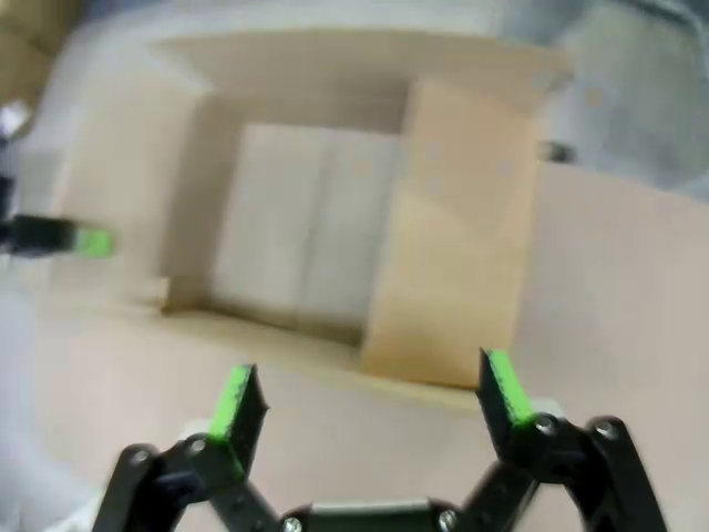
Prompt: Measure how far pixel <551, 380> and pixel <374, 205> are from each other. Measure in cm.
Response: Estimated: 28.7 cm.

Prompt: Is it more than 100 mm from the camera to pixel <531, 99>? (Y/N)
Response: Y

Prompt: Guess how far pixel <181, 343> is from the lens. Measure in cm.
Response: About 51.3 cm.

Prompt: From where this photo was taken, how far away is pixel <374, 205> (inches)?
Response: Its depth is about 18.3 in.

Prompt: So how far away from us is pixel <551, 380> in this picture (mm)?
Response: That's 409 mm.

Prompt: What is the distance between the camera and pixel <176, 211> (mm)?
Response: I'd estimate 433 mm.

